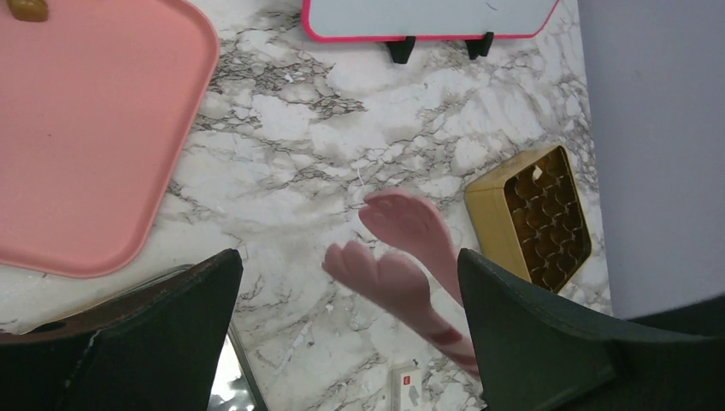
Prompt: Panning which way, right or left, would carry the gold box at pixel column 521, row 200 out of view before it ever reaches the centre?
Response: left

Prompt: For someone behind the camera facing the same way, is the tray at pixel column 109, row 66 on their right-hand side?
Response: no

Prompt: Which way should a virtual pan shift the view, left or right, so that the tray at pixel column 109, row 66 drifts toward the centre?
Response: left

